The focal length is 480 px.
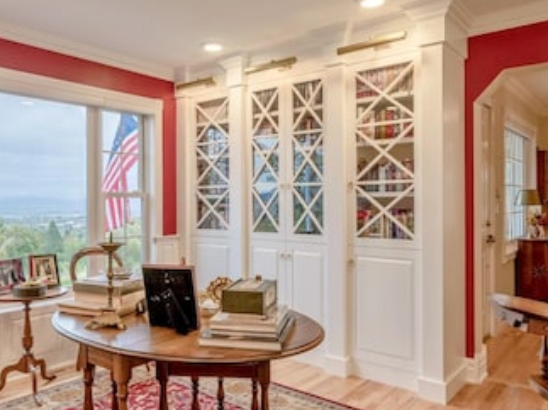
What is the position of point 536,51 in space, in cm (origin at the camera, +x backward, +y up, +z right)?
(-318, 97, 165)

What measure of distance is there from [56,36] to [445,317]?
3378 millimetres

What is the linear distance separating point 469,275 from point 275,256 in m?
1.43

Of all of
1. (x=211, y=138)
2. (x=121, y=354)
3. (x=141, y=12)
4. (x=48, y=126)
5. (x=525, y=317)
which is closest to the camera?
(x=121, y=354)

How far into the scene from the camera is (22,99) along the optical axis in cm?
348

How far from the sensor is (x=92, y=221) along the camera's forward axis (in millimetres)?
3903

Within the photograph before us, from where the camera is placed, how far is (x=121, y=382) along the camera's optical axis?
5.14 ft

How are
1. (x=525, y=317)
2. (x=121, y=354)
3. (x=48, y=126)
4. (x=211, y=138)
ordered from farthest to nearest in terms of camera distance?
(x=211, y=138)
(x=48, y=126)
(x=525, y=317)
(x=121, y=354)

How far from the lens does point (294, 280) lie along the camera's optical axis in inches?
149

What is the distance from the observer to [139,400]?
296cm

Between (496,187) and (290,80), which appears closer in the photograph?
(290,80)

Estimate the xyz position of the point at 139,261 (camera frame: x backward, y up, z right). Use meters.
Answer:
(-4.31, -0.53, -1.25)

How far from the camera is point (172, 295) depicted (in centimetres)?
170

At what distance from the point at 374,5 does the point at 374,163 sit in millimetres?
1032

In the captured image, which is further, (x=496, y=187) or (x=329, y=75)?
(x=496, y=187)

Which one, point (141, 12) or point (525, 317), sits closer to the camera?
point (525, 317)

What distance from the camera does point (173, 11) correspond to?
10.1 ft

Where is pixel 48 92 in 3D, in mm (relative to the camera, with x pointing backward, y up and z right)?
(-3482, 851, -1710)

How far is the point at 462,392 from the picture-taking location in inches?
128

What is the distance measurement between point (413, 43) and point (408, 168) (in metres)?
0.82

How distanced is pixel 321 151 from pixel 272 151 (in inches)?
18.6

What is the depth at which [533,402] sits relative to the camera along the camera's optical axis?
10.2 feet

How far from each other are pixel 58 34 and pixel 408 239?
292 centimetres
